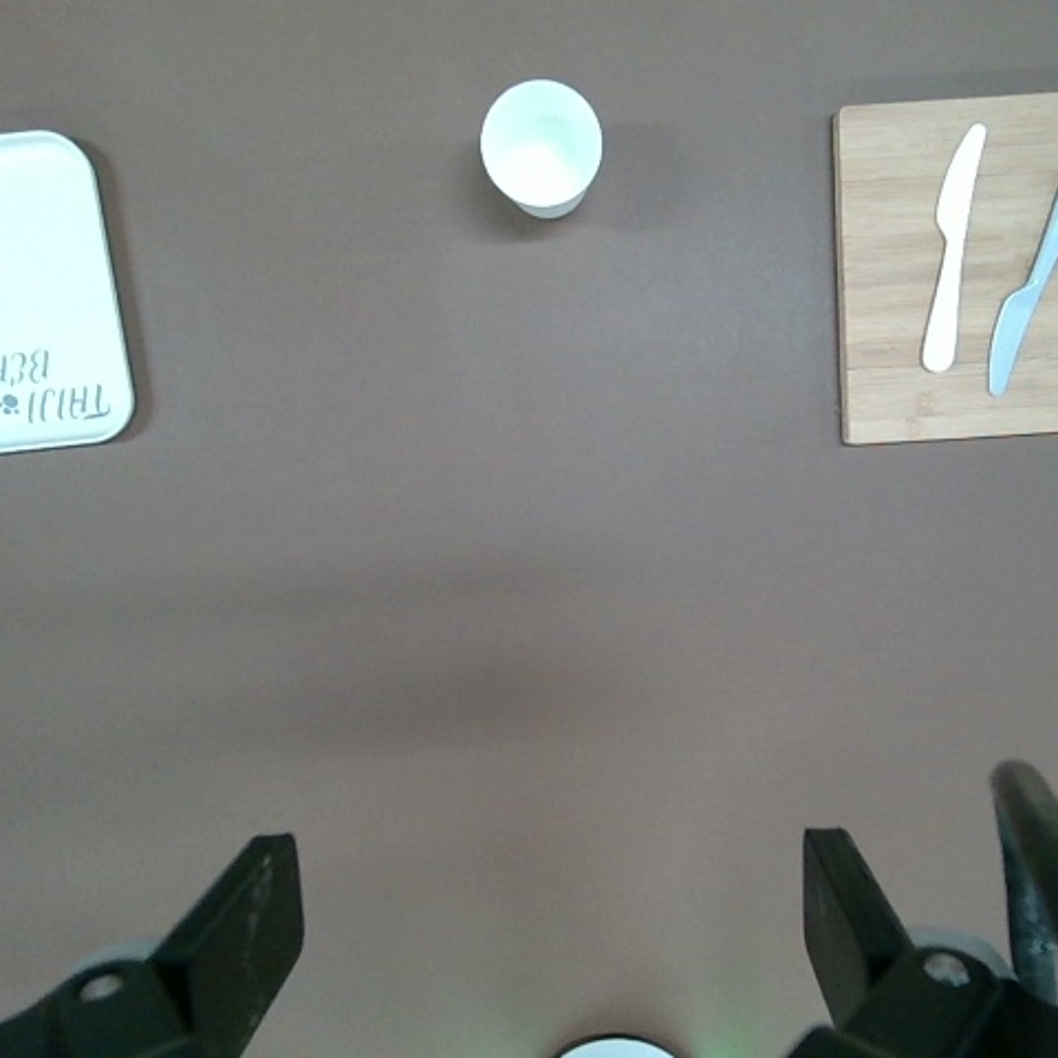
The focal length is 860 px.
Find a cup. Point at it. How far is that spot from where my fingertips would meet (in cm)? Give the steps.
Where the fingertips would meet: at (551, 843), depth ≈ 16.4 cm
Cup: at (541, 137), depth ≈ 55.0 cm
Forward = object depth - fingertip depth = 55.0 - 16.4 = 38.6 cm
Right of the fingertips ≈ -3.2 cm
Down from the fingertips ≈ -31.6 cm
Total distance = √(forward² + right² + down²) = √(38.6² + (-3.2)² + (-31.6)²) = 50.0 cm
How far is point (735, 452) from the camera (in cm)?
64.2
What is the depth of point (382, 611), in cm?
65.6
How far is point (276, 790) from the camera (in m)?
0.675
